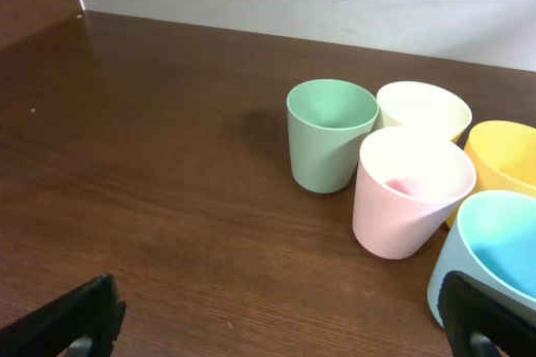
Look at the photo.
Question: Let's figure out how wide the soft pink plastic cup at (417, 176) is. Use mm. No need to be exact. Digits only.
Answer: 98

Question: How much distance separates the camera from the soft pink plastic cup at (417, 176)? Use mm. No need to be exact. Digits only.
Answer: 270

